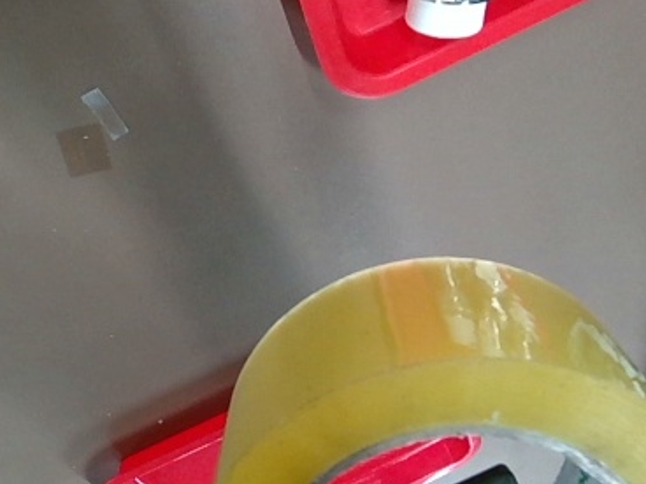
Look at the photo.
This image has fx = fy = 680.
### Please determine how far apart point <348, 328> and point <557, 197> are.
a. 45.3 centimeters b. 82.8 centimeters c. 13.6 centimeters d. 24.8 centimeters
a. 45.3 centimeters

### Camera distance of point <538, 384>?
a. 25.8 centimeters b. 12.0 centimeters c. 5.6 centimeters d. 55.5 centimeters
b. 12.0 centimeters

### Distance of point <402, 111> from the lens?
a. 25.6 centimeters b. 44.0 centimeters c. 75.5 centimeters
b. 44.0 centimeters

